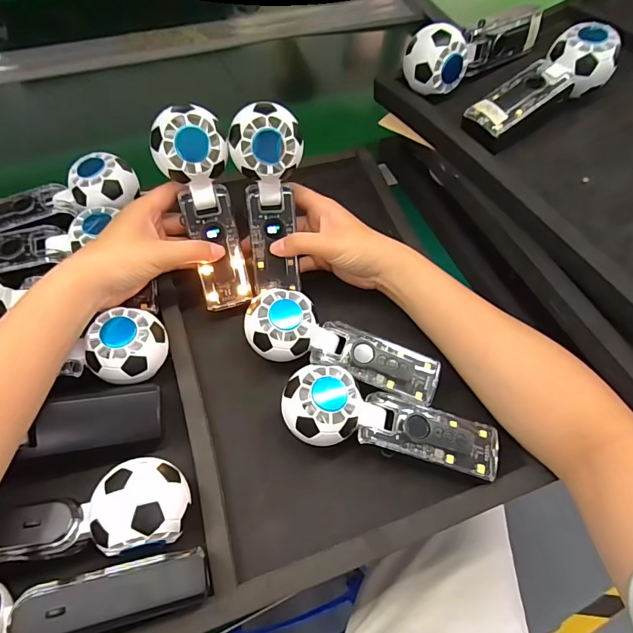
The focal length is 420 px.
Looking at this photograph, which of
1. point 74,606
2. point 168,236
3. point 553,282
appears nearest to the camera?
point 74,606

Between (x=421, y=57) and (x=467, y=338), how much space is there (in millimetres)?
293

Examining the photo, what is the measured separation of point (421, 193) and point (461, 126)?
0.099m

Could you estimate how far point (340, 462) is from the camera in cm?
35.1

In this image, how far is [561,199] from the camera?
0.389m

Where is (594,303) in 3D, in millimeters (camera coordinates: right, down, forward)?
(228, -11, 350)

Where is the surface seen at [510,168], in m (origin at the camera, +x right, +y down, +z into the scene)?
(0.184, -0.141, 0.406)

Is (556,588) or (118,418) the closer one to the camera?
(118,418)

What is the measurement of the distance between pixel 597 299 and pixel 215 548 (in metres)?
0.353

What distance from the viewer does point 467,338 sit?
0.353 metres

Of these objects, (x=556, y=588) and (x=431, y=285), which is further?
(x=556, y=588)

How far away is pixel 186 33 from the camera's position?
738 millimetres

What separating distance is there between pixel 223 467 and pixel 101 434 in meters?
0.097

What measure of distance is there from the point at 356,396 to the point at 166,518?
158 mm

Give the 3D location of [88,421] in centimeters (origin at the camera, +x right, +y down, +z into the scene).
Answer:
(-17.1, 7.9, 31.7)

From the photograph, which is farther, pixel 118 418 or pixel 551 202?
pixel 551 202

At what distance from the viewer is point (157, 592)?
260mm

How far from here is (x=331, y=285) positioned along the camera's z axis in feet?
1.467

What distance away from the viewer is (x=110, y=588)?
25.4cm

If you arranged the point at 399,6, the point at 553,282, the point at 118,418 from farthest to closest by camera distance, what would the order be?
the point at 399,6, the point at 553,282, the point at 118,418

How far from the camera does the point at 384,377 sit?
0.365 m

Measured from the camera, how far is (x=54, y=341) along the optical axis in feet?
0.955

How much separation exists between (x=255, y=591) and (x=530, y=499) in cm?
41.7
